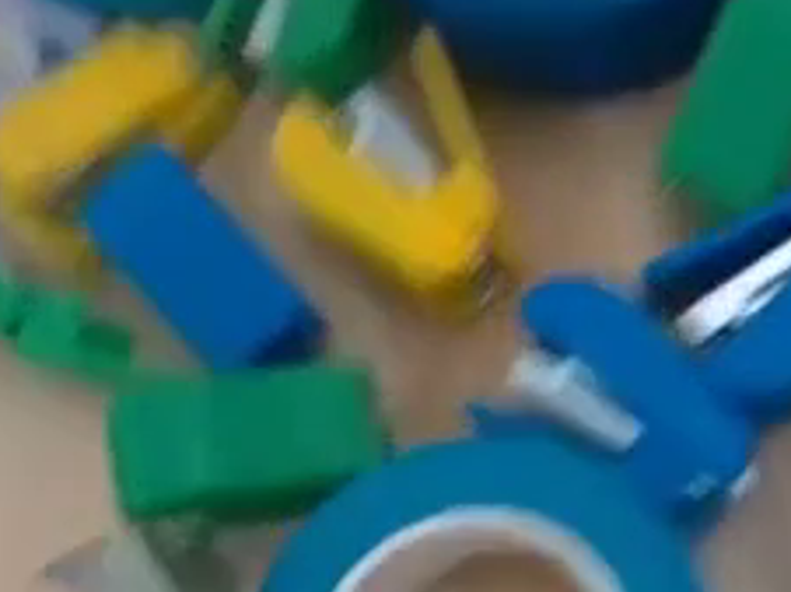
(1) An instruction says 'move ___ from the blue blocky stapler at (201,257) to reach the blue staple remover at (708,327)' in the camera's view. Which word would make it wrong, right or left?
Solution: left
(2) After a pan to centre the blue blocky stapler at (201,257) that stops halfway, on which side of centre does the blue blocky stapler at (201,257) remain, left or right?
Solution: left
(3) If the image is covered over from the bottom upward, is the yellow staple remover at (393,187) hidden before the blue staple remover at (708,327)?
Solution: no
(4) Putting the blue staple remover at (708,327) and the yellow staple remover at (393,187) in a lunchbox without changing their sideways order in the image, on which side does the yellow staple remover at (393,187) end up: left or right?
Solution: left
